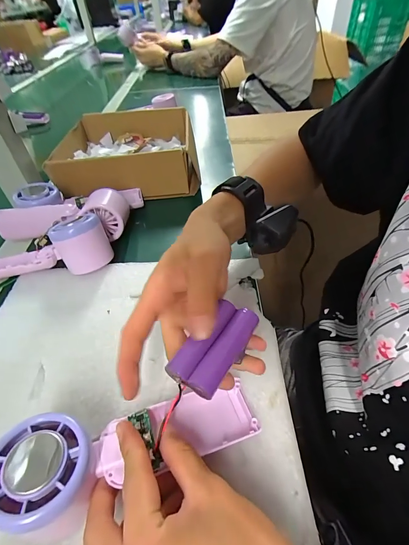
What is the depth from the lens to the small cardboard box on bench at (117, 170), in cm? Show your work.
Edges: (44, 162), (196, 152)
True span across the line of sight ≈ 27.3 cm
Span in the image = √((196 - 44)² + (162 - 152)²) = 152 px
Focal length ≈ 290 px
Depth = focal length · true span / span in the image = 290 · 27.3 / 152 = 52.1 cm
